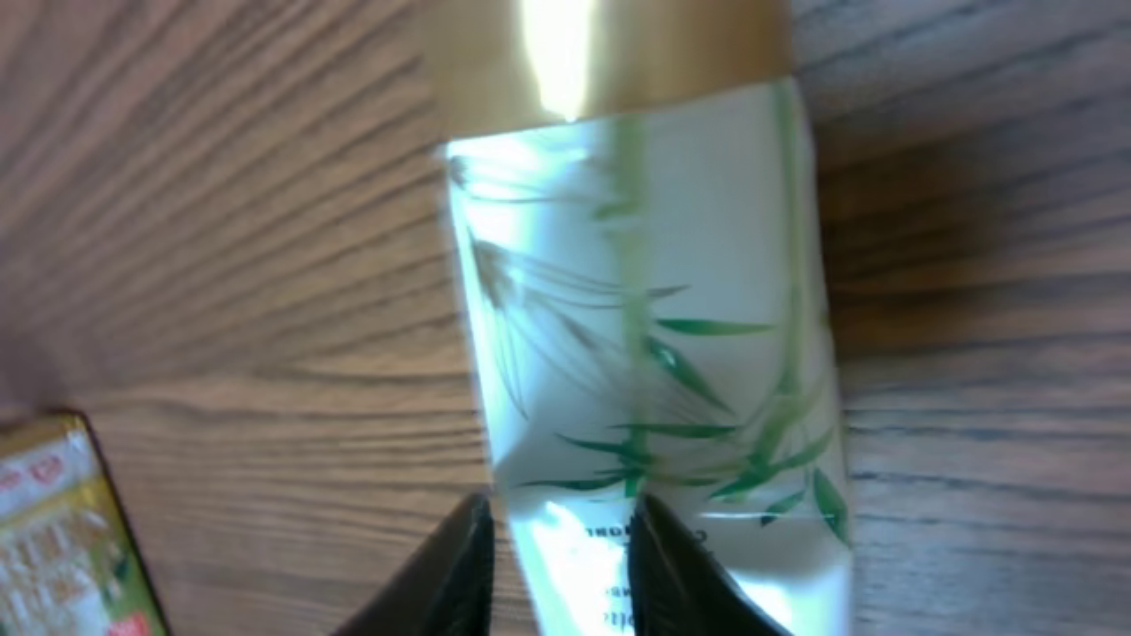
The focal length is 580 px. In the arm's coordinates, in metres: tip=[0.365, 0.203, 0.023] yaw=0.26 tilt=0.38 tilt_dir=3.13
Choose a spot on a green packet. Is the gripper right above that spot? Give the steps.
Green packet: at (76, 592)
Spot straight below the gripper: (580, 490)
Gap right in the image ≈ -0.200 m
Gap up in the image ≈ -0.104 m
Image right, in the arm's axes = (cos(yaw), sin(yaw)) = (cos(0.26), sin(0.26)) = (0.966, 0.257)
Image up, in the arm's axes = (-sin(yaw), cos(yaw)) = (-0.257, 0.966)
Move = gap right · image right + gap up · image up = -0.200 · (0.966, 0.257) + (-0.104) · (-0.257, 0.966) = (-0.166, -0.152) m
New position = tip + move = (0.365, 0.203) + (-0.166, -0.152) = (0.199, 0.051) m
Length of the move = √((-0.166)² + (-0.152)²) = 0.225 m
Lined up (within 0.02 m)? 0.225 ≥ 0.02, so no
